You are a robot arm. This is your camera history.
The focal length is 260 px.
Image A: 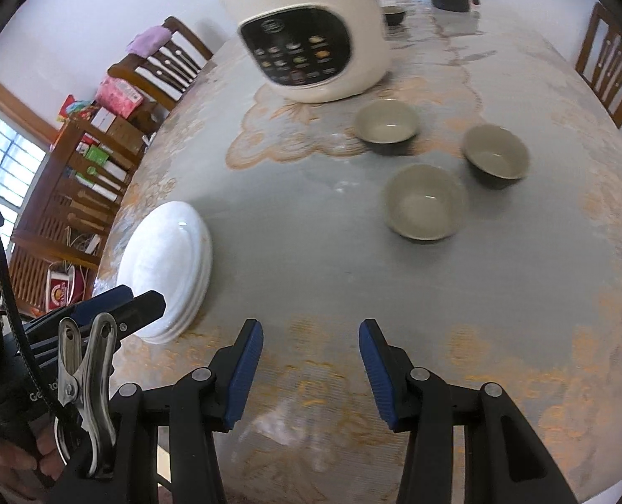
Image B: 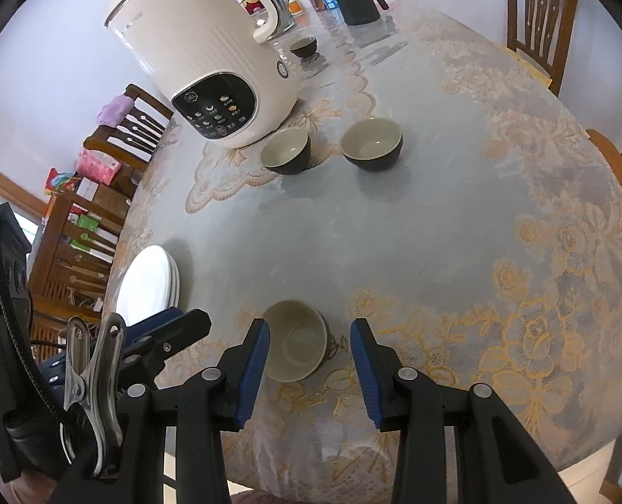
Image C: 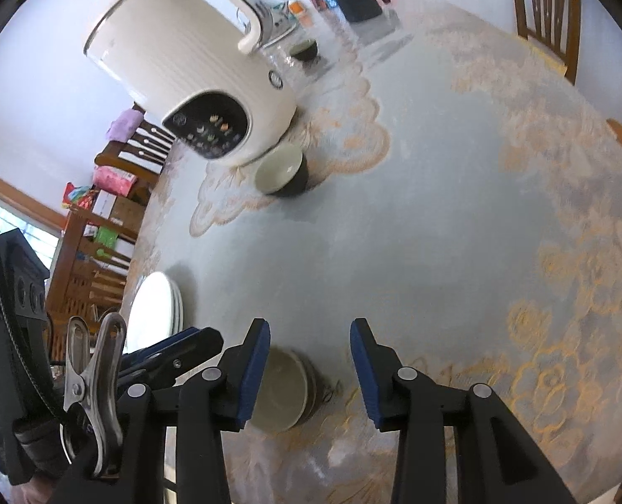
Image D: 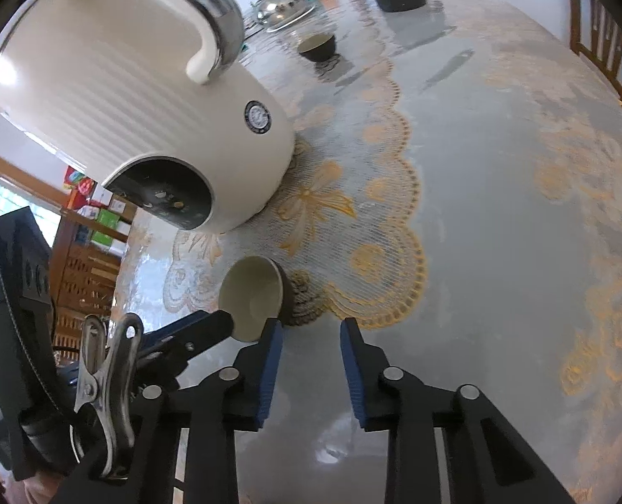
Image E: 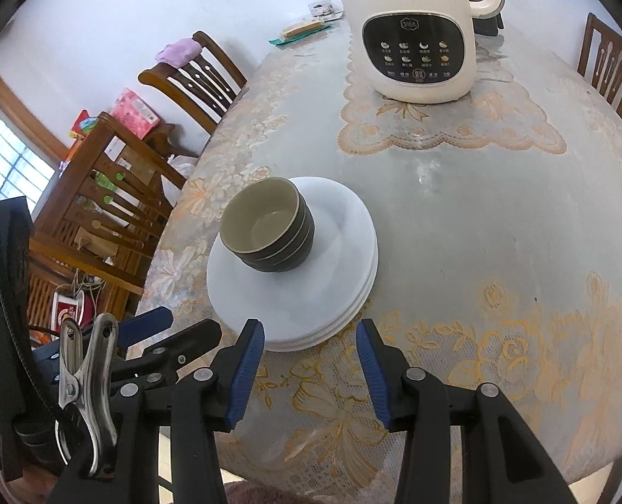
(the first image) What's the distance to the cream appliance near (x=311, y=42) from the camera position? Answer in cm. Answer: Measured from the camera, the cream appliance near (x=311, y=42) is 17.7 centimeters away.
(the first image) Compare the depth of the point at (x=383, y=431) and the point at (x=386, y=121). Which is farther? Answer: Out of the point at (x=383, y=431) and the point at (x=386, y=121), the one further from the camera is the point at (x=386, y=121).
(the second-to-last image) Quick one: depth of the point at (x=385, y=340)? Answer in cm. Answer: Seen from the camera, the point at (x=385, y=340) lies at a depth of 14.2 centimeters.
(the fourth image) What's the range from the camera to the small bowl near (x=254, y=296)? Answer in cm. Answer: The small bowl near (x=254, y=296) appears at a camera distance of 18.4 centimeters.
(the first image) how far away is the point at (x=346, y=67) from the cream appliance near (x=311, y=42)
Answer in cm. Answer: Going straight from the cream appliance near (x=311, y=42) to the point at (x=346, y=67) covers 4.7 centimeters.
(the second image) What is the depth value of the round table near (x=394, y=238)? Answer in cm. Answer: The camera is separated from the round table near (x=394, y=238) by 20.1 centimeters.
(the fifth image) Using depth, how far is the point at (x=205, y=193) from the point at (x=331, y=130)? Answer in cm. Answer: The real-world distance between the point at (x=205, y=193) and the point at (x=331, y=130) is approximately 19.0 centimeters.
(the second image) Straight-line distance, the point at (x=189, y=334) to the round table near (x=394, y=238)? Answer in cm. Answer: Between the point at (x=189, y=334) and the round table near (x=394, y=238), the distance is 16.7 centimeters.
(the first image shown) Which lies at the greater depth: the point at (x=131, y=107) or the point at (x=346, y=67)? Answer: Ranking the point at (x=131, y=107) and the point at (x=346, y=67) by depth, the farther comes out as the point at (x=131, y=107).
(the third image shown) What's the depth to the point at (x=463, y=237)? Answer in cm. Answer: The estimated depth of the point at (x=463, y=237) from the camera is 15.9 centimeters.
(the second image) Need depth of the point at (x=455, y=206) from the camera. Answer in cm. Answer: The distance between the lens and the point at (x=455, y=206) is 18.8 centimeters.
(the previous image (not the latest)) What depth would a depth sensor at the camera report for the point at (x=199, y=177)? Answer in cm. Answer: The point at (x=199, y=177) is at a depth of 16.6 centimeters.
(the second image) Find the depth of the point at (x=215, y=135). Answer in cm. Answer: Looking through the camera, the point at (x=215, y=135) is about 30.6 centimeters away.
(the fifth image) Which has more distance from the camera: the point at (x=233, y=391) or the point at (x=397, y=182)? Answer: Of the point at (x=397, y=182) and the point at (x=233, y=391), the more distant from the viewpoint is the point at (x=397, y=182).
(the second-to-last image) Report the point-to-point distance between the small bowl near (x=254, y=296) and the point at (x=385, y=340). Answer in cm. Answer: The real-world distance between the small bowl near (x=254, y=296) and the point at (x=385, y=340) is approximately 9.8 centimeters.
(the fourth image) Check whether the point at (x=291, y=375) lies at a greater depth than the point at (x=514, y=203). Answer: yes
